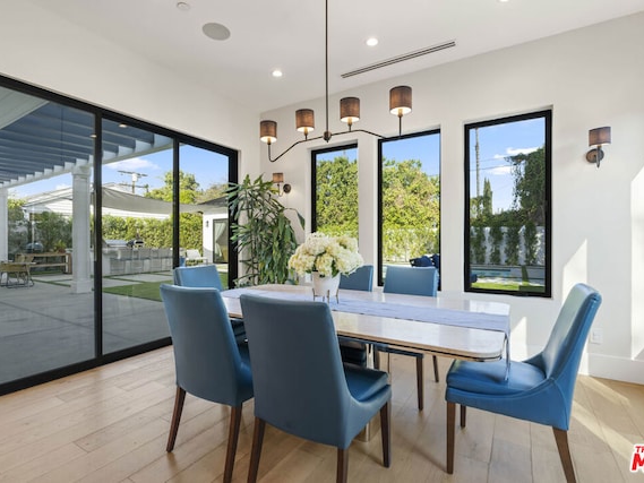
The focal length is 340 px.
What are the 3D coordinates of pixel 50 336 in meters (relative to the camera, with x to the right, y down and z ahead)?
(-2.39, 0.84, 2.97)

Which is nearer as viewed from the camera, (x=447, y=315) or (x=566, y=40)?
(x=447, y=315)

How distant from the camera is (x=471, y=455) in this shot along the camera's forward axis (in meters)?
1.89

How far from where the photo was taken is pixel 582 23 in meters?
2.96

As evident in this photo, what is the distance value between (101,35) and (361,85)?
8.89 ft

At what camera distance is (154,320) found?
12.6 ft

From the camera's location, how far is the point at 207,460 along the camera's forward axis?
1.85 meters

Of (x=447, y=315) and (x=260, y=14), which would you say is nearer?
(x=447, y=315)

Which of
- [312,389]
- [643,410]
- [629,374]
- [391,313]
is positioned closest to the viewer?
[312,389]

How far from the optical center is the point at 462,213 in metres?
3.56

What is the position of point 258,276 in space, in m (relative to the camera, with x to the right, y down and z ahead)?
(-0.85, 0.47, 4.54)

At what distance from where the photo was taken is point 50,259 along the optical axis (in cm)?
297

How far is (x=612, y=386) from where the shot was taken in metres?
2.78

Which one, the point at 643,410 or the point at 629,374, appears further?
the point at 629,374

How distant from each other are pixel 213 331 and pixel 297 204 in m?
3.28

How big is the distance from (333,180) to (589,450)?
3.62 m

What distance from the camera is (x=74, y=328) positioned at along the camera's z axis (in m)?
3.13

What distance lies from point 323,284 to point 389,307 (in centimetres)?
45

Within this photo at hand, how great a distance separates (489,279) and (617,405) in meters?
1.41

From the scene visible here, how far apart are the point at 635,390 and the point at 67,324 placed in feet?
16.0

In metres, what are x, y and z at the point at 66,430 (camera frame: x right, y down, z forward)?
(-1.62, 1.20, 2.14)

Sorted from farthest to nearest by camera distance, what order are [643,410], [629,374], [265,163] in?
1. [265,163]
2. [629,374]
3. [643,410]

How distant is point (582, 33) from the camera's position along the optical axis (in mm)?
3025
